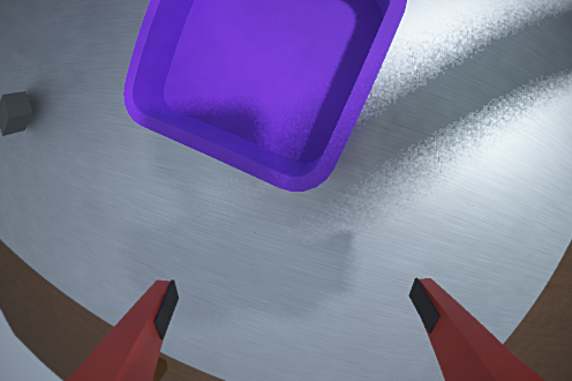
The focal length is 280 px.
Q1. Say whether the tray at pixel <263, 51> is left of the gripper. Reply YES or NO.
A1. YES

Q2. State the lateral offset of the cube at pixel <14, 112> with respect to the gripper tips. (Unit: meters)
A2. 0.282 m to the left

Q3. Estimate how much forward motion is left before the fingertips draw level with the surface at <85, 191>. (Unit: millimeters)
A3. 126 mm

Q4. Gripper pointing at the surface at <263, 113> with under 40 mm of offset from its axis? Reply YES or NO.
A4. NO

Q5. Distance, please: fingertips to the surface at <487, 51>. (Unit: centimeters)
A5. 17.0 cm

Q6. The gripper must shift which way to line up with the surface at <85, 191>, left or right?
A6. Left

